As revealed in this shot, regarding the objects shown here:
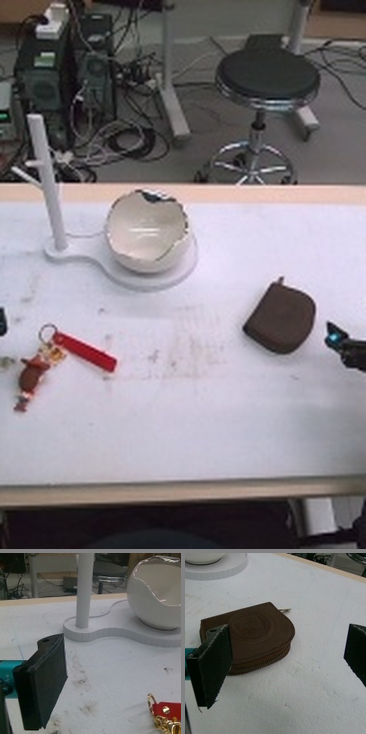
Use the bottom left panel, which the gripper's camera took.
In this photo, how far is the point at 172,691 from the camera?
0.226 metres

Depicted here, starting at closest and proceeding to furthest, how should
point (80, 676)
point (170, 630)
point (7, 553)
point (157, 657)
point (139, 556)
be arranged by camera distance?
point (80, 676) → point (157, 657) → point (170, 630) → point (7, 553) → point (139, 556)

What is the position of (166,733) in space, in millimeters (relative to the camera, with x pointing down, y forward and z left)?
(83, 172, -70)

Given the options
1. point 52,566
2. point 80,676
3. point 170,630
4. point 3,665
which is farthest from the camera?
point 52,566

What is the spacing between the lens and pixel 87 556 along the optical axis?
24.6cm

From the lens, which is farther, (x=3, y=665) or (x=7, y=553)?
(x=7, y=553)

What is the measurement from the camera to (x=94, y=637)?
0.304m

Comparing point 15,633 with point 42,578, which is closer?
point 15,633

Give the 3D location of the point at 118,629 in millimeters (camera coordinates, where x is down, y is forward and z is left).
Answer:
(-23, 314, -46)

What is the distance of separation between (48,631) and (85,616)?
6.5cm

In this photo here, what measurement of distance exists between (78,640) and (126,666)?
0.083 m

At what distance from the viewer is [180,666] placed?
0.270 meters

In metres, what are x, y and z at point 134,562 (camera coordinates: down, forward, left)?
(-1.085, 2.555, -0.593)

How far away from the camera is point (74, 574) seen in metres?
2.340

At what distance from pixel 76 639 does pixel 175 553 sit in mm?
2513

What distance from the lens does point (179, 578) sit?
34.5 centimetres

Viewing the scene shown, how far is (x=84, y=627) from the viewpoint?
1.000 feet

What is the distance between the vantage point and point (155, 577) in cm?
35.2

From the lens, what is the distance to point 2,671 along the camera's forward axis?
0.082 metres

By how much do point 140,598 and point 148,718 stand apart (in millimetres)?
177

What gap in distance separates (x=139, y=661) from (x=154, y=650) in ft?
0.144

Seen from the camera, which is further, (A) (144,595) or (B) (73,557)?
(B) (73,557)

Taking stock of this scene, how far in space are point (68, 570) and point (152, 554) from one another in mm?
1147
